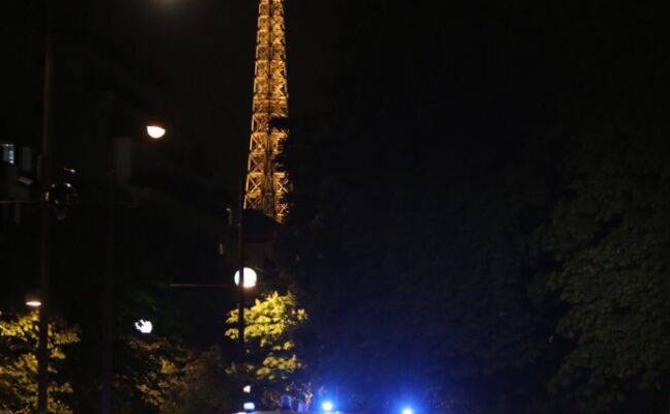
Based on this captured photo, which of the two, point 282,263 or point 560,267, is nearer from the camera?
point 560,267

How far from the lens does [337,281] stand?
150 ft

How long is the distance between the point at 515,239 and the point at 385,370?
476cm

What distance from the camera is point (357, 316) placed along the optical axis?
4492cm

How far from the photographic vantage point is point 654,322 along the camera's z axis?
38.0 meters

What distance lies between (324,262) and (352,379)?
3146 millimetres

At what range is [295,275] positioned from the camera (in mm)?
49241

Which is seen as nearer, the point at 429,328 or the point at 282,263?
the point at 429,328

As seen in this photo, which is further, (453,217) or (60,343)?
(60,343)

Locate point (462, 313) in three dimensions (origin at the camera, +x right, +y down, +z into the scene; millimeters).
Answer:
(2513, 2094, 41369)

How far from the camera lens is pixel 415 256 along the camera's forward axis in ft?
140

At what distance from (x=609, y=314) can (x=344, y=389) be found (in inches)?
363

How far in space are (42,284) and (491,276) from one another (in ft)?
36.2

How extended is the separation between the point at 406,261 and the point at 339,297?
10.4 ft

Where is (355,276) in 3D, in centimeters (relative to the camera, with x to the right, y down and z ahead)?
(45, 150, 4514)

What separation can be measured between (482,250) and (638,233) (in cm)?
376

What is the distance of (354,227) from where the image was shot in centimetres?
4514

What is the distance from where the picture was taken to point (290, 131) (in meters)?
50.3

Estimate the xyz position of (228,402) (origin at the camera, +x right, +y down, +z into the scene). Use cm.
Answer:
(-365, 668, 7191)

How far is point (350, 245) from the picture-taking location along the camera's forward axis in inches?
1767

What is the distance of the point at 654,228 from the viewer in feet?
125
